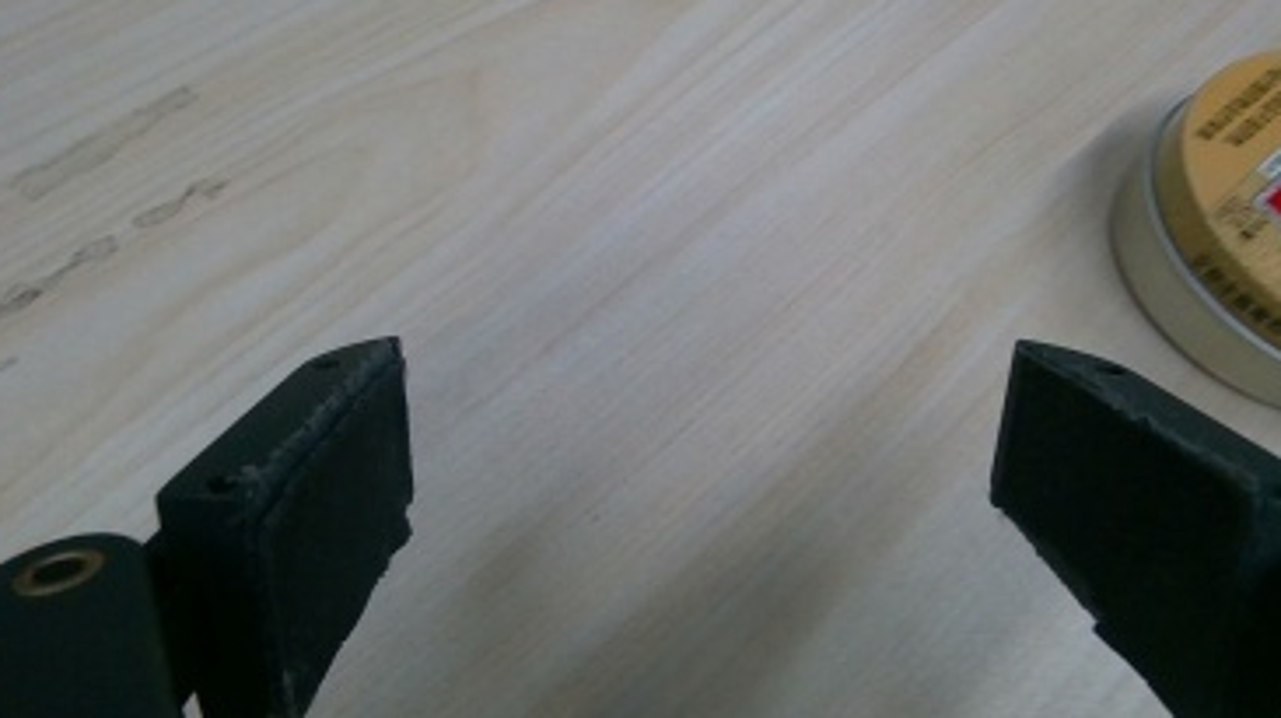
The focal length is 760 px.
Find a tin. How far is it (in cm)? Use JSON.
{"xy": [1254, 236], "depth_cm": 13.0}
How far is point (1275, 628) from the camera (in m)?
0.064
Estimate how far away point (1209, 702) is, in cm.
6.7
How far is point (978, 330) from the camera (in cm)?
14.8
